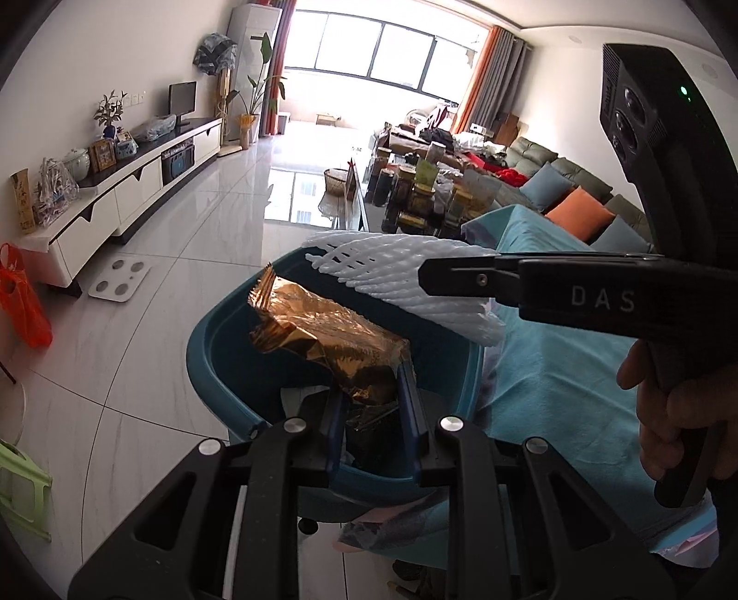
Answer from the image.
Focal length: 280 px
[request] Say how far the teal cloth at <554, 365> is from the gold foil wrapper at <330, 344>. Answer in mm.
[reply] 148
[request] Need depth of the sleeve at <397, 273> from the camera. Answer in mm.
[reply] 153
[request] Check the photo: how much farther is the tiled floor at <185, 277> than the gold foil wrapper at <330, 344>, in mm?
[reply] 947
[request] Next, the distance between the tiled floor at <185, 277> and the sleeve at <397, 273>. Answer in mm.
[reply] 1218
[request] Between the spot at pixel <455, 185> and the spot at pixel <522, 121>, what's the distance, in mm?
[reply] 2832
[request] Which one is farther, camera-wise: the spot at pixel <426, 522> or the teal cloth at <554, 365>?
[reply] teal cloth at <554, 365>
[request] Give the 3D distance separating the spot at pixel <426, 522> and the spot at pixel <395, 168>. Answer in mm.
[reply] 1301
